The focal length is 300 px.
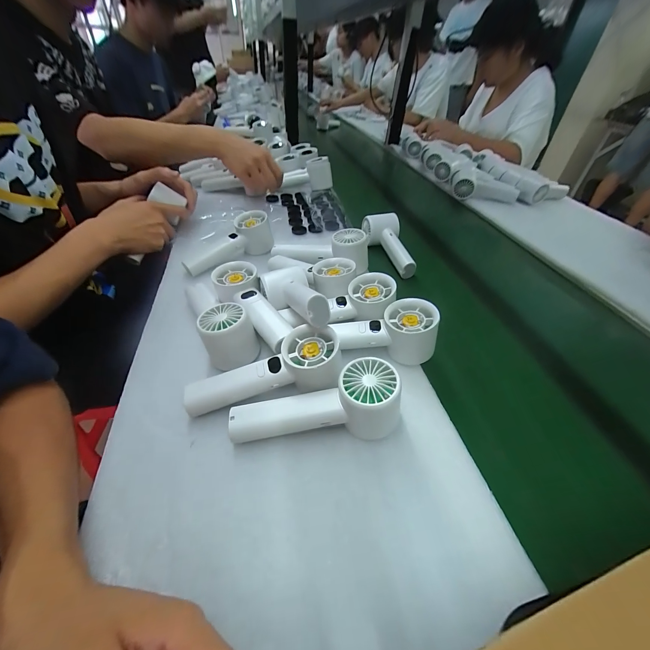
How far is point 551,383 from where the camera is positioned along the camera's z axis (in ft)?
1.248

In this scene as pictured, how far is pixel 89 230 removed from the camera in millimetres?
427

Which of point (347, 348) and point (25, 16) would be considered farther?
point (25, 16)

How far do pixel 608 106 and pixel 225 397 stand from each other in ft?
9.437

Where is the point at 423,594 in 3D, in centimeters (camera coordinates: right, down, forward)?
(6.5, 17.8, 19.6)

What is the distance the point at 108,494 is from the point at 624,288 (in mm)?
915

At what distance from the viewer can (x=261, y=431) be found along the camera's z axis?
10.55 inches

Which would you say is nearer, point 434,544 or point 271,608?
point 271,608

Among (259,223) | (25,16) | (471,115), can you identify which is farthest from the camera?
(471,115)

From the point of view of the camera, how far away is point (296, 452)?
0.268m

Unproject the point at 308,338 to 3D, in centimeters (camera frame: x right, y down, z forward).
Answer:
(-1.7, 1.3, 30.5)

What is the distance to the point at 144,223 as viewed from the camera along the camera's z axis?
1.594ft

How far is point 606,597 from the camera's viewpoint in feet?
0.518

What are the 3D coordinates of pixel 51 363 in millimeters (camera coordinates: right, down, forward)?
(-252, 36, 273)

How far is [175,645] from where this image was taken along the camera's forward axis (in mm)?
141

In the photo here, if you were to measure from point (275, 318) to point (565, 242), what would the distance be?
27.87 inches

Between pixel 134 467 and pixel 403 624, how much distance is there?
9.36 inches

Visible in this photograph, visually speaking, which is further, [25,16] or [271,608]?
[25,16]

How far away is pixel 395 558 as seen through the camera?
21.2 centimetres

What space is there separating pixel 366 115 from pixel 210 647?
1895mm

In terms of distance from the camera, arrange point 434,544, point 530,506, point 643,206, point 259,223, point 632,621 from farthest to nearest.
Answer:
1. point 643,206
2. point 259,223
3. point 530,506
4. point 434,544
5. point 632,621

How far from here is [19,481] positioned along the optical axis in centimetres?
19.5

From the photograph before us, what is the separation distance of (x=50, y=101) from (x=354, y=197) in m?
0.790
